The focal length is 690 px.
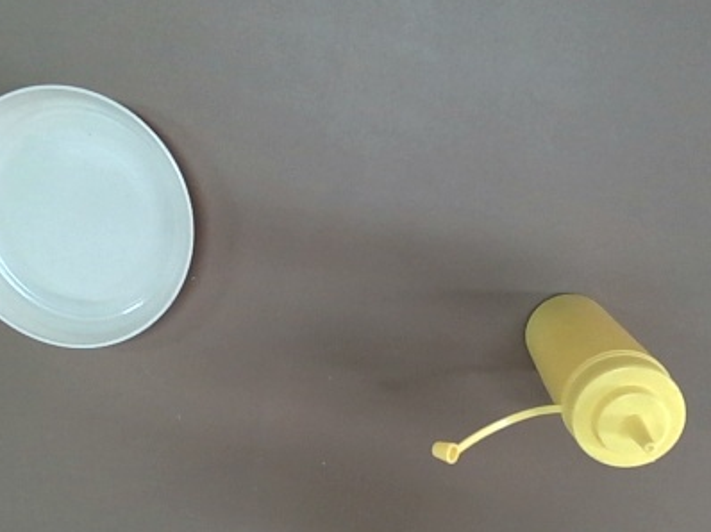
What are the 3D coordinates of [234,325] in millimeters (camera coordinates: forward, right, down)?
(556, -97, 49)

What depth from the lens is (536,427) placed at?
0.553 metres

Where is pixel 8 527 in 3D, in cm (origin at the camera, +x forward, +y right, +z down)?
(61.1, -32.0, 24.1)

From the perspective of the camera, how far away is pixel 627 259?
1.712 feet

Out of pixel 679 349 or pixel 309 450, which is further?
pixel 309 450

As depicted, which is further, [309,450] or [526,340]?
[309,450]

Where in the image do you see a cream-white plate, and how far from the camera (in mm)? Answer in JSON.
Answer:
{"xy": [68, 215], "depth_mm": 544}

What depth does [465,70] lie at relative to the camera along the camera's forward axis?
0.505 m

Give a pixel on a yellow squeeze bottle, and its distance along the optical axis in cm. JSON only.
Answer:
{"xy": [608, 384], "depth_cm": 37.6}

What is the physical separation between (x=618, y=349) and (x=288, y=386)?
0.267 m

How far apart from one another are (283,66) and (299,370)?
23.4 cm

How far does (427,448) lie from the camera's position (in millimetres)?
564

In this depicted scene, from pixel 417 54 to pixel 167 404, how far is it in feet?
1.122

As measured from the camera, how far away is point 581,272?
0.526 m

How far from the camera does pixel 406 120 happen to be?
514 millimetres

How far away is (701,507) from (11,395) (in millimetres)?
591

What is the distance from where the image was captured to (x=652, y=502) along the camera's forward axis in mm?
559

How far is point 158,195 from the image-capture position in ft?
1.748

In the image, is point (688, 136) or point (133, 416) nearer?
point (688, 136)
